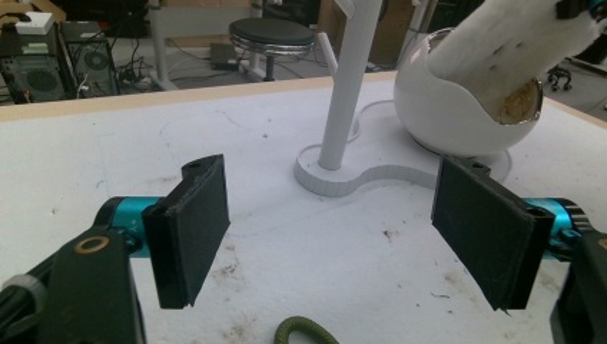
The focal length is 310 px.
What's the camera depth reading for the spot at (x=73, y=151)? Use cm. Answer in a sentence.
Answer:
I'd say 25.3 centimetres.
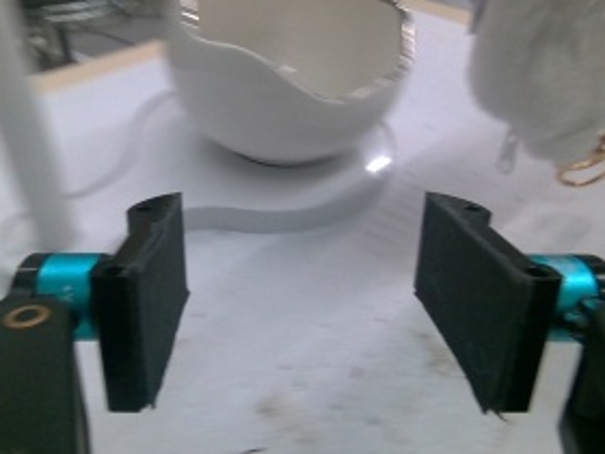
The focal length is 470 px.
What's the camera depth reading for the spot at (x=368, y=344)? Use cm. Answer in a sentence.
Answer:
I'd say 20.4 centimetres.
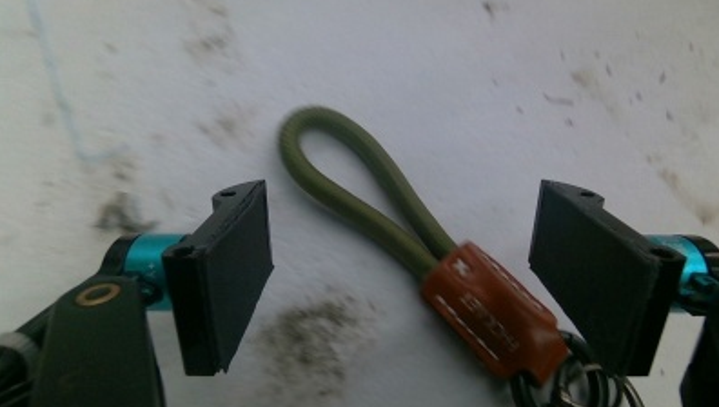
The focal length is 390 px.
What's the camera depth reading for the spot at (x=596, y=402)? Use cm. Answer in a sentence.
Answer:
I'd say 10.5 centimetres.
